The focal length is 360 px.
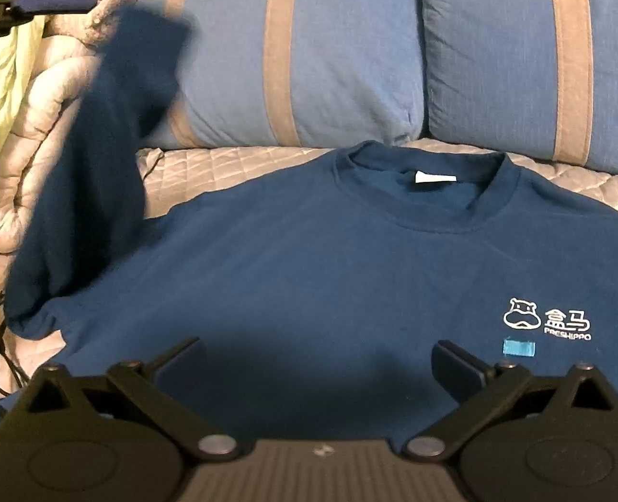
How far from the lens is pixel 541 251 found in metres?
0.23

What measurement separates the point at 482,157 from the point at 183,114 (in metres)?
0.48

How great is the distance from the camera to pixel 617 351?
152 mm

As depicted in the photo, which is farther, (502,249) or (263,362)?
(502,249)

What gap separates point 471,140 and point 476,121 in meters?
0.03

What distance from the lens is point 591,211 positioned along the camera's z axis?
0.821ft

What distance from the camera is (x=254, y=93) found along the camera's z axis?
0.49 m

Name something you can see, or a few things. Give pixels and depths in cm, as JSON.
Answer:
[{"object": "white hippo logo", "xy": [546, 321], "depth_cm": 19.0}, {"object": "dark blue sweatshirt", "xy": [323, 278], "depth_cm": 26.0}, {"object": "grey quilted bedspread", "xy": [611, 192], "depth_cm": 28.5}]

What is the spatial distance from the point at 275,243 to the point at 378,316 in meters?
0.12

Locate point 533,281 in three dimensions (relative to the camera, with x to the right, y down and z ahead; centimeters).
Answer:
(16.1, 2.1, 22.0)

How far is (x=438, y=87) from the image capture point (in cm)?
39.2

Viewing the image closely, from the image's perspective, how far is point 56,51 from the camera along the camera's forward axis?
0.53 m

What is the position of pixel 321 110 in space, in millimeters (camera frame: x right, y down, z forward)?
(16, -193, 463)

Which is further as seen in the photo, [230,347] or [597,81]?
[597,81]

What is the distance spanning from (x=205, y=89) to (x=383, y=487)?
0.59m

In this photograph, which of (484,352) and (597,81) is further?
(597,81)

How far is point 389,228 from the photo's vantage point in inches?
11.49

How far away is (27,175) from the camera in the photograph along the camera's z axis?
1.692 ft
